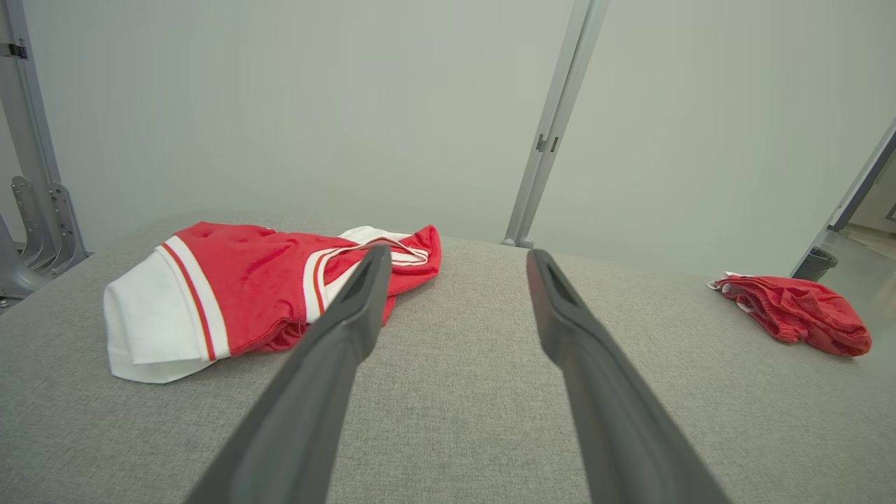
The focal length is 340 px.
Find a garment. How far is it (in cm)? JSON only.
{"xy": [222, 298], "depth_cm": 23.5}
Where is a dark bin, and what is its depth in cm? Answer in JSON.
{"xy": [820, 261], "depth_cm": 102.8}
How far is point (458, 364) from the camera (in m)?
0.27
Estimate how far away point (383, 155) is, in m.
0.71
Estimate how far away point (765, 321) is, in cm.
43.3
